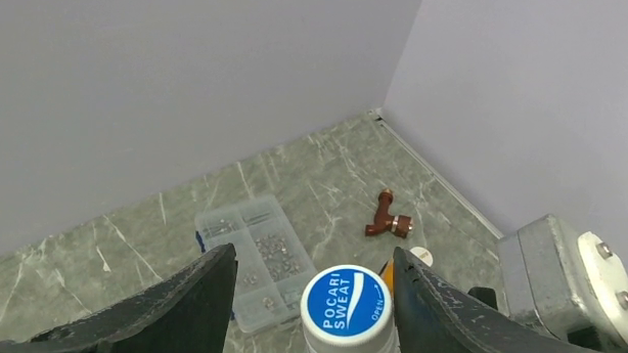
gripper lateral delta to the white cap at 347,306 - 1.1 centimeters to the right.
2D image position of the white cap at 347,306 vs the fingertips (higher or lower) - Lower.
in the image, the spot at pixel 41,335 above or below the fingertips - Below.
